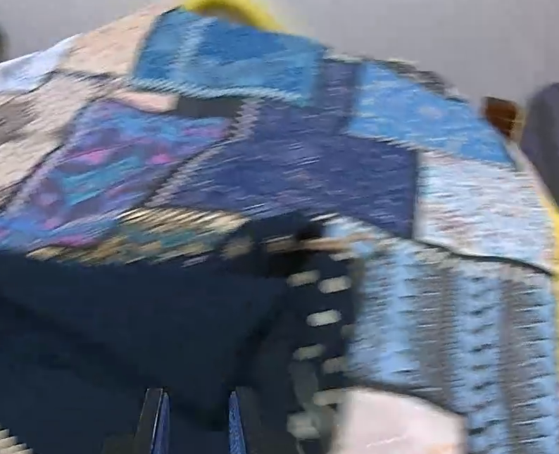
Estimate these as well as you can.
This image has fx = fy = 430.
In this photo, of the spot at <487, 105> and the spot at <510, 208>, the one closer to the camera is the spot at <510, 208>.
The spot at <115, 186> sits 39.5 cm from the camera.
Of the spot at <415, 303> and the spot at <139, 166>, the camera is farther from the spot at <139, 166>.
distance from the spot at <341, 374> to the spot at <487, 105> is roughly 69.5 cm
Of the two, the spot at <341, 374> and the spot at <397, 292>, the farther is the spot at <397, 292>.
The distance from the spot at <115, 186> to the spot at <397, 292> is 27.6 cm.
